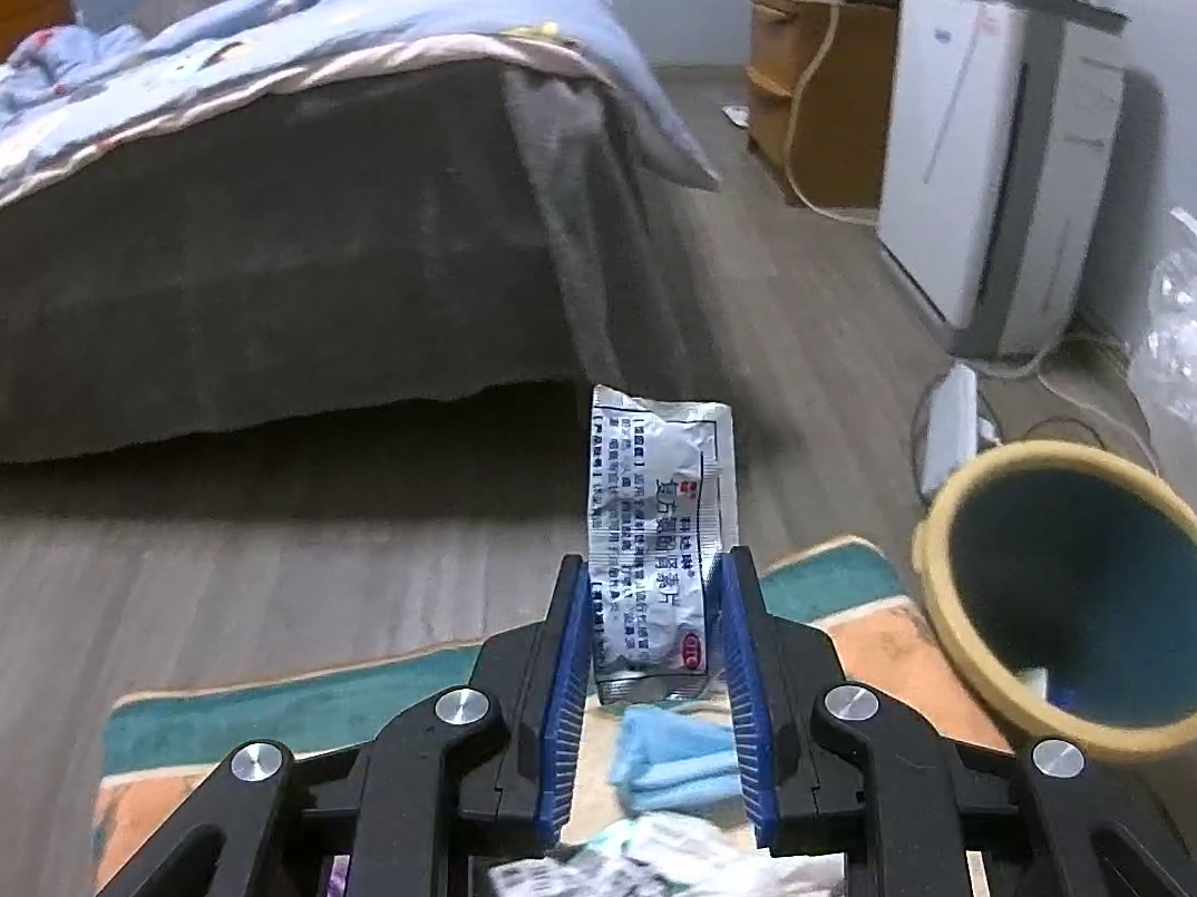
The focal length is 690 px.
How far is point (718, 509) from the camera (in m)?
0.124
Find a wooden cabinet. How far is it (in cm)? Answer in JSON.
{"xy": [817, 96], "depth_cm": 137.3}
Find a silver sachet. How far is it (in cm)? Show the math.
Position in the image: (661, 536)
Edges: (662, 402), (662, 703)
Span in the image = 703 − 402 = 301 px
Physical span ≈ 5.8 cm
Depth = focal length × physical span ÷ span in the image = 690 × 5.8 ÷ 301 = 13.3 cm
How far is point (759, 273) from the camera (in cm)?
125.4
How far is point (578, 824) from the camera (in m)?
0.290
